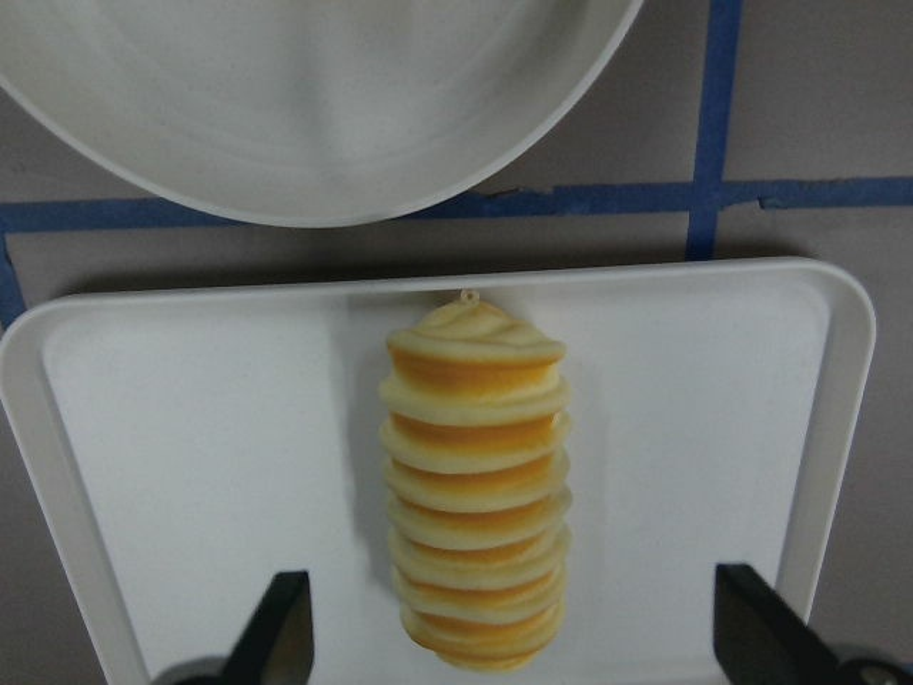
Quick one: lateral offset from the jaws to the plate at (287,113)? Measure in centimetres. Left 6.4 cm.
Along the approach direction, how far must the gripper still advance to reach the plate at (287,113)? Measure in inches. Approximately 2.2 in.
